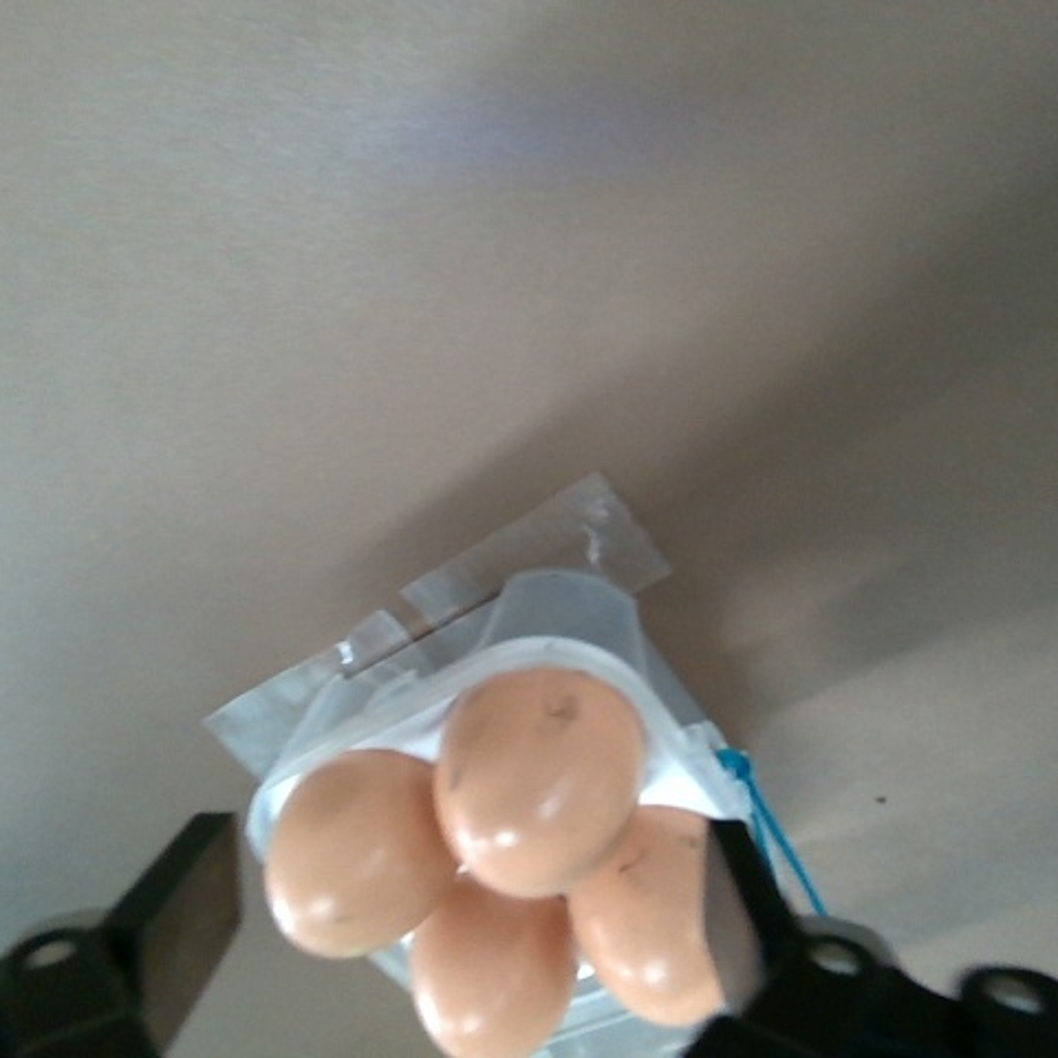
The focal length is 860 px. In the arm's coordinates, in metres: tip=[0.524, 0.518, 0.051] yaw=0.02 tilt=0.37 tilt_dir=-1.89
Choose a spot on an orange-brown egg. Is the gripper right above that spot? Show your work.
Orange-brown egg: at (492, 957)
Where the gripper would land: (477, 842)
Offset right in the picture ≈ 0.002 m
Offset up in the picture ≈ -0.028 m
Picture right, in the arm's axes = (cos(yaw), sin(yaw)) = (cos(0.02), sin(0.02)) = (1.000, 0.020)
Picture up, in the arm's axes = (-sin(yaw), cos(yaw)) = (-0.020, 1.000)
Move = offset right × picture right + offset up × picture up = 0.002 × (1.000, 0.020) + (-0.028) × (-0.020, 1.000) = (0.003, -0.028) m
Target = tip + move = (0.524, 0.518) + (0.003, -0.028) = (0.527, 0.490) m
Distance to move = √(0.003² + (-0.028)²) = 0.028 m
Lined up (within 0.02 m)? 0.028 ≥ 0.02, so no
